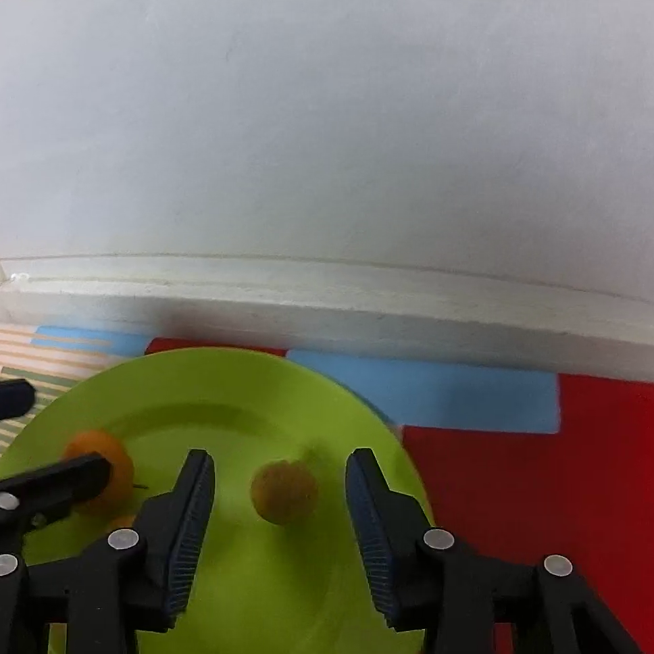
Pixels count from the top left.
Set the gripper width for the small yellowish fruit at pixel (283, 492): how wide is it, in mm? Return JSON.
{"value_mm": 28}
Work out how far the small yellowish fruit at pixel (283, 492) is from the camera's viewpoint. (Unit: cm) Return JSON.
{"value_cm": 16.0}
